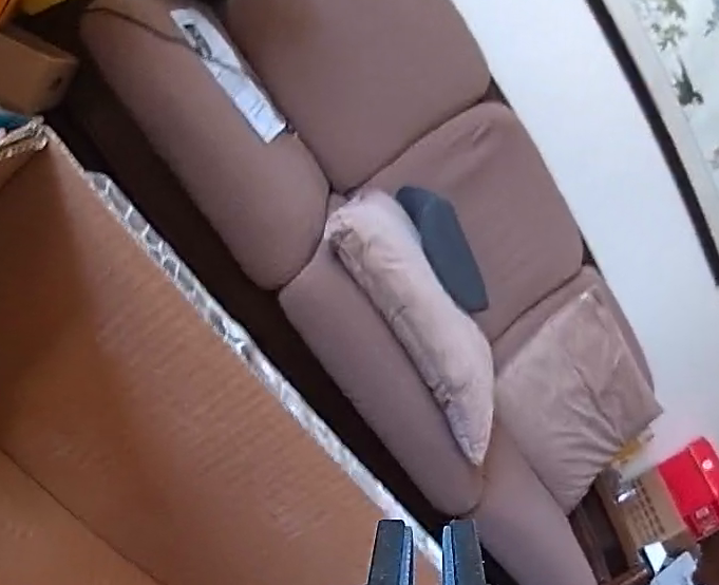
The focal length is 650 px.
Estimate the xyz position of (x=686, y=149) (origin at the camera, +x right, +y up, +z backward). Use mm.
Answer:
(1055, 499, -1920)

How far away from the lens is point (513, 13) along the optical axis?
1.732m

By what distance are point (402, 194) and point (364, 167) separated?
15.1cm

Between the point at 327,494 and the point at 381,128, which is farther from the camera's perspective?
the point at 381,128

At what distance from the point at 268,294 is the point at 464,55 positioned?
92.2 cm

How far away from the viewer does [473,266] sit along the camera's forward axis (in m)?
1.366

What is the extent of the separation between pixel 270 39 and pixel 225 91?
1.542 ft

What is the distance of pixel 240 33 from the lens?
149.0 cm

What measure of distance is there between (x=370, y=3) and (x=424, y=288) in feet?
2.681

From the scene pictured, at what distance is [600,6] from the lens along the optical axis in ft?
5.683

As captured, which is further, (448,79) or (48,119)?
(448,79)

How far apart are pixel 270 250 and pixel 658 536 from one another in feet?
6.280

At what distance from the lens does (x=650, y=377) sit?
81.51 inches

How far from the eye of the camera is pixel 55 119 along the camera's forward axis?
3.395ft

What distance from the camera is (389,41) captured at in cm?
158.7

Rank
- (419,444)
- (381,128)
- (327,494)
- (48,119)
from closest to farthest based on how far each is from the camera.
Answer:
(327,494), (48,119), (419,444), (381,128)

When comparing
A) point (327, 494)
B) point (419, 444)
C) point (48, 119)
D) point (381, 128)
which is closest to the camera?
point (327, 494)

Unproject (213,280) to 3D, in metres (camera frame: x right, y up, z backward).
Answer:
(-0.258, 0.025, -1.140)

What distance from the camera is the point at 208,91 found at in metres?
1.058

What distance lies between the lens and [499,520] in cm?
139.6

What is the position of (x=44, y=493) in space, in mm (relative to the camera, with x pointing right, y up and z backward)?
(-166, -98, -299)

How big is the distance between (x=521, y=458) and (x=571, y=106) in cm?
106.1

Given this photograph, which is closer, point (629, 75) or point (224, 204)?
point (224, 204)
